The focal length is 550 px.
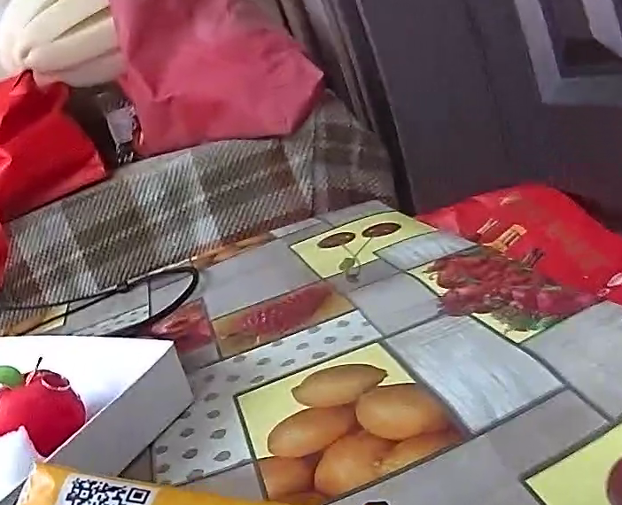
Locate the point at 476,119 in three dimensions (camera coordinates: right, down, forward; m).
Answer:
(0.251, -0.205, 0.779)

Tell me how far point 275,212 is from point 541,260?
34.8 centimetres

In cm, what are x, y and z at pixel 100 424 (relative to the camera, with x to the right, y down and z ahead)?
(-10.7, 8.7, 25.4)

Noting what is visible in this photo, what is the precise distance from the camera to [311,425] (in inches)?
10.75

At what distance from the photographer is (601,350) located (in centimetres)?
25.6

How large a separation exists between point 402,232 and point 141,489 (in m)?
0.458

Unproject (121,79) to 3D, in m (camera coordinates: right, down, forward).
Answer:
(-0.290, -0.293, 0.822)

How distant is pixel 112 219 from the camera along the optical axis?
28.29 inches

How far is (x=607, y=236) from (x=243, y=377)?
489 mm

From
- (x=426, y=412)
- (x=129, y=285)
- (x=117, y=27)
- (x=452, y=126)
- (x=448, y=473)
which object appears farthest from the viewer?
(x=452, y=126)

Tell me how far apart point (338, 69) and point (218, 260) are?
403 mm

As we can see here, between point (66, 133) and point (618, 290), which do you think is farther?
point (66, 133)

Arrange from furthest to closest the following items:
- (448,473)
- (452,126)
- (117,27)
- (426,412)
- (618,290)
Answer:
(452,126), (117,27), (618,290), (426,412), (448,473)

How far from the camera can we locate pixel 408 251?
1.550 feet

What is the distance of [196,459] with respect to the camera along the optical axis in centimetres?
27.0

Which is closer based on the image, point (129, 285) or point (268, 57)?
point (129, 285)

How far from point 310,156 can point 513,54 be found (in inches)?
13.03

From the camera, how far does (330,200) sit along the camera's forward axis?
0.733m

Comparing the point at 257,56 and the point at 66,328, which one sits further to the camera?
the point at 257,56

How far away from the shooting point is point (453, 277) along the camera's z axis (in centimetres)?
39.3

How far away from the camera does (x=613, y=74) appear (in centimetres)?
53.0

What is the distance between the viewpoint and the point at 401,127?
2.487 ft

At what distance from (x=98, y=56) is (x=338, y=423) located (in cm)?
72.2
